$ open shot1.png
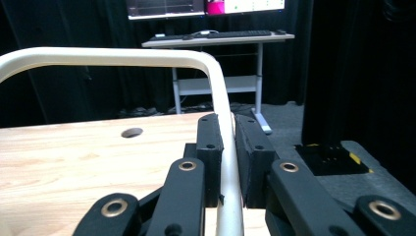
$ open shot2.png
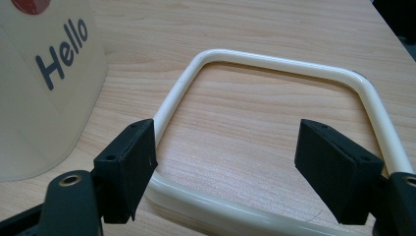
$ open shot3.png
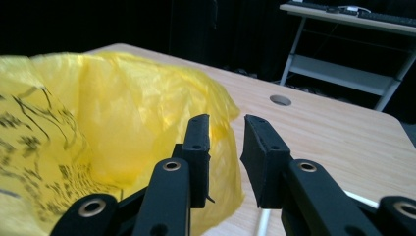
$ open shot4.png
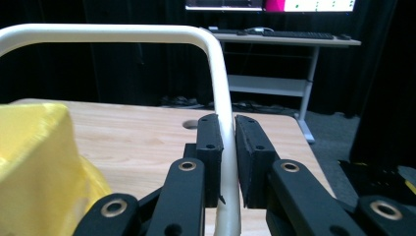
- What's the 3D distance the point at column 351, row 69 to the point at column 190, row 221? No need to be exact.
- 2.2 m
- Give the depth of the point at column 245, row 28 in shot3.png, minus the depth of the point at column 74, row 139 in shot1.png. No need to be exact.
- 1.5 m
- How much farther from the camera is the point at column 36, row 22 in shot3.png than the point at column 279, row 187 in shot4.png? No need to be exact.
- 1.0 m
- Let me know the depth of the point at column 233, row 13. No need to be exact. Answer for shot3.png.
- 1.9 m
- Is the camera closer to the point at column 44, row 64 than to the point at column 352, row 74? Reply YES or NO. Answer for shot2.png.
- YES
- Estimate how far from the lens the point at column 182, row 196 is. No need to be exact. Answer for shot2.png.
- 0.1 m
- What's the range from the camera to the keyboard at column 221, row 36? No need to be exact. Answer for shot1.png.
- 1.5 m
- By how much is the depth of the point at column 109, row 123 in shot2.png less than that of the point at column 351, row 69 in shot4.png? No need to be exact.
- 1.7 m
